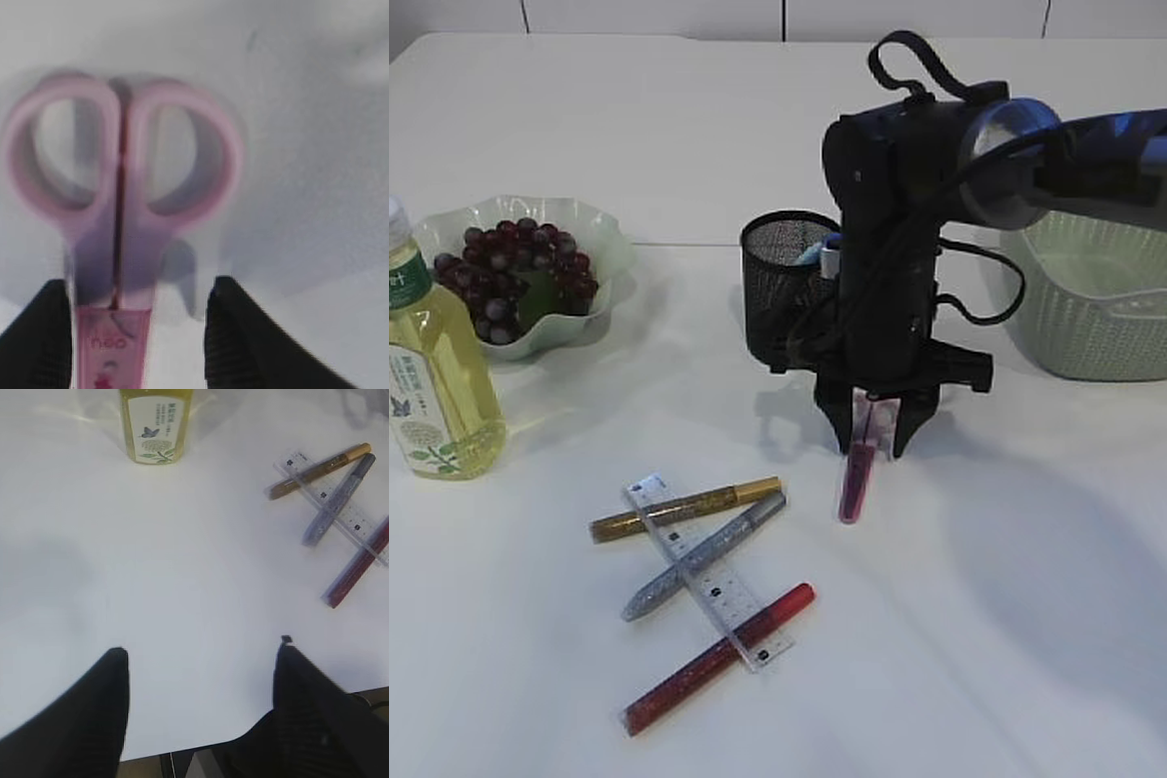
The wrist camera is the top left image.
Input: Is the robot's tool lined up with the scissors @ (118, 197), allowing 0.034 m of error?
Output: yes
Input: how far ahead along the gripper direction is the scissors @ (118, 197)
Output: 6 mm more.
